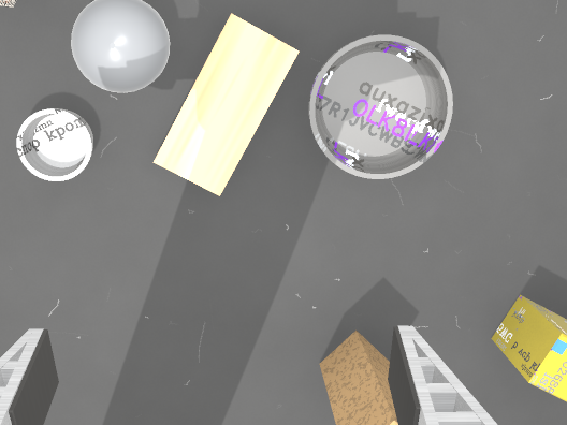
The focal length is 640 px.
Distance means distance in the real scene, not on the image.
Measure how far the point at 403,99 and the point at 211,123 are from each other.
0.089 m.
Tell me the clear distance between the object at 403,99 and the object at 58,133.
0.096 m.
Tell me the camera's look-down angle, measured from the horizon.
73°.
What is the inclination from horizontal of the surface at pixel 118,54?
11°.
